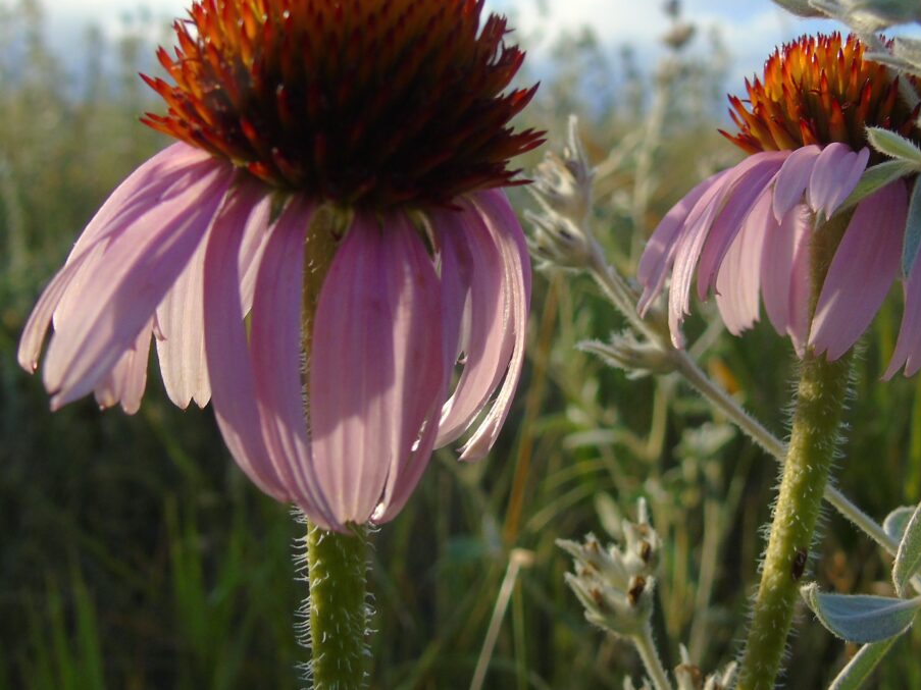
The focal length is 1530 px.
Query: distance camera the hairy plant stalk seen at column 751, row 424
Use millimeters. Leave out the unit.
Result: 137
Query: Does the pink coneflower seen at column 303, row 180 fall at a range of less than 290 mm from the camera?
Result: yes
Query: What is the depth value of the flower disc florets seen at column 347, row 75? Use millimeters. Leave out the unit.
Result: 129
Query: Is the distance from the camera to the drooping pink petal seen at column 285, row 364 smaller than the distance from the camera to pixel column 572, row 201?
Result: yes
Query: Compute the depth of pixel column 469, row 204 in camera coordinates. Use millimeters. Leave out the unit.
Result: 134
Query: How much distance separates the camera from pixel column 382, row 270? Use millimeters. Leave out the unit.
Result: 121
